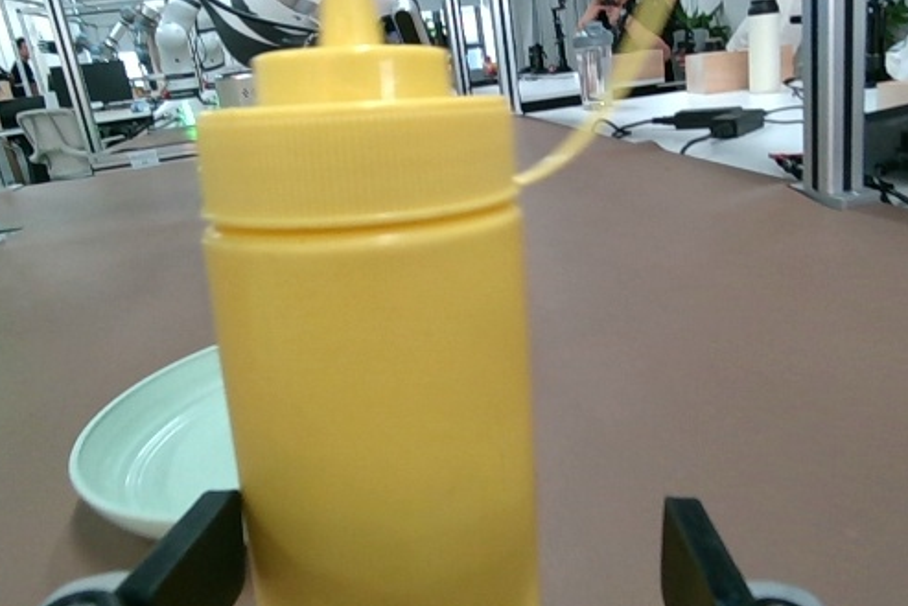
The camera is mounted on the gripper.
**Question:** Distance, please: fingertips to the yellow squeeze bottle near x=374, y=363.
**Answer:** 6.5 cm.

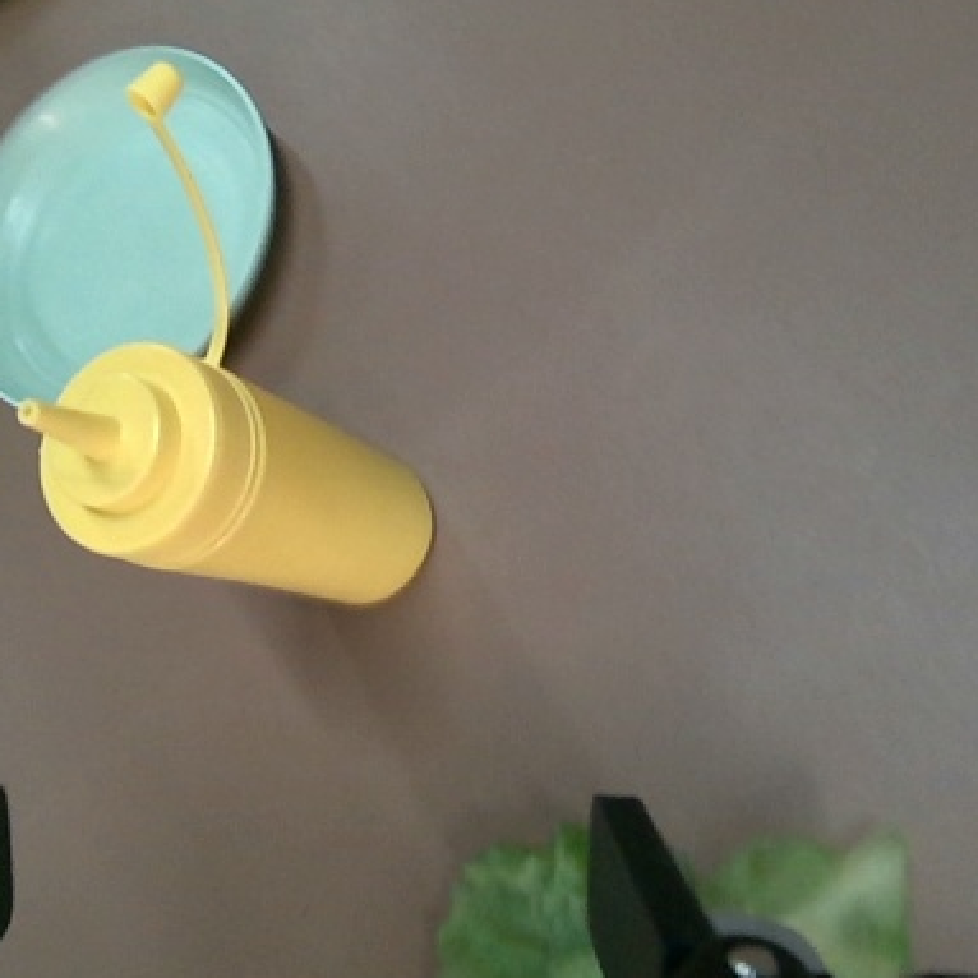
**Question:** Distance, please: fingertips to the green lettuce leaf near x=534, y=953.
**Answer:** 21.8 cm.

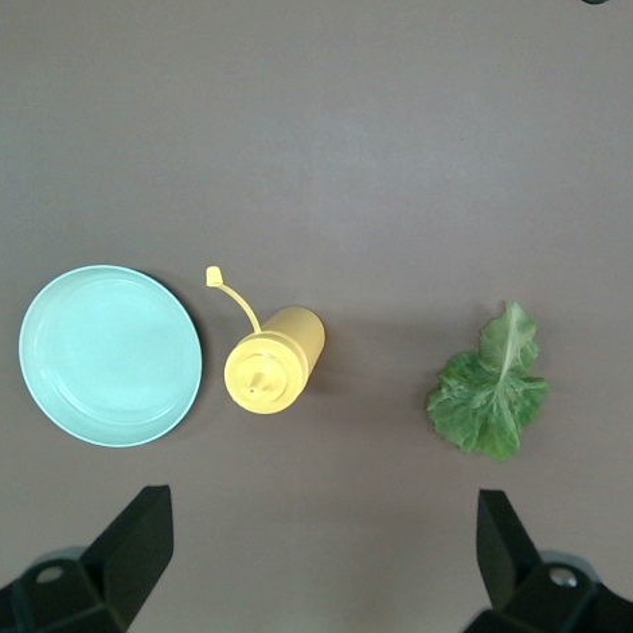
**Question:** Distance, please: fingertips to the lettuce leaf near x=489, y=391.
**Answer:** 40.7 cm.

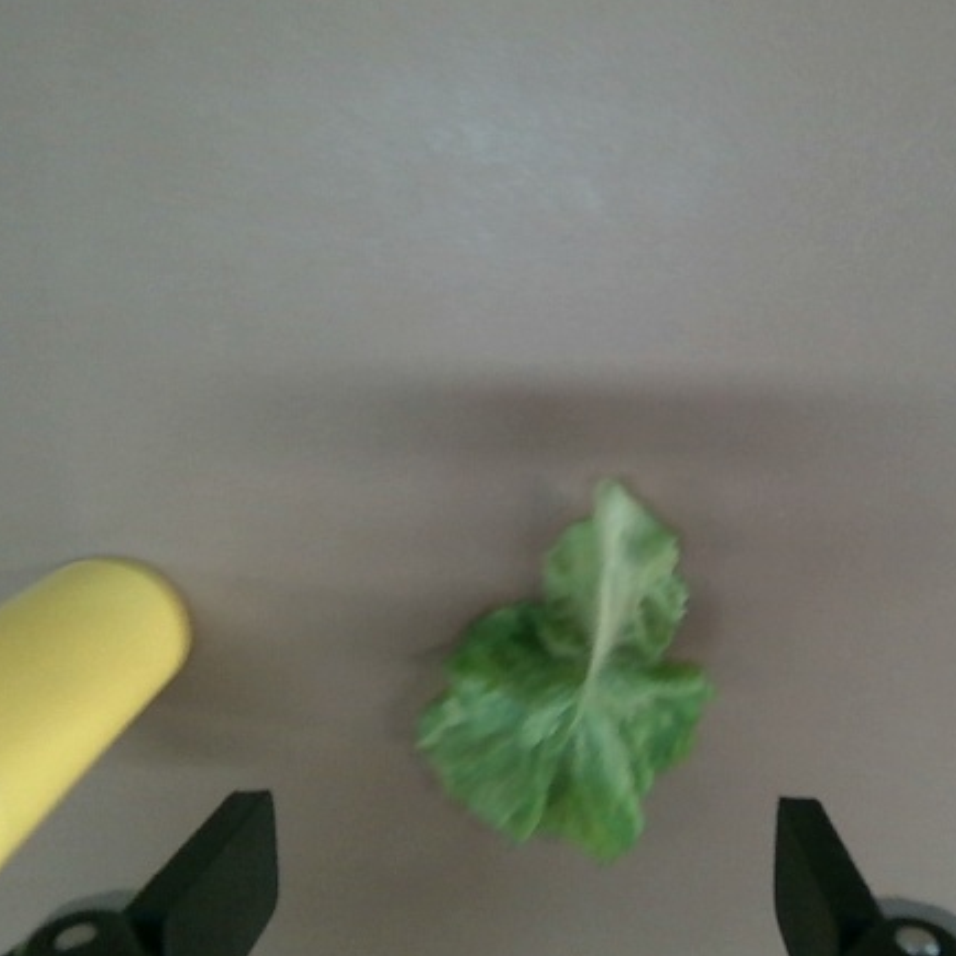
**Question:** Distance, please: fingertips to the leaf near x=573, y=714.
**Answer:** 19.9 cm.

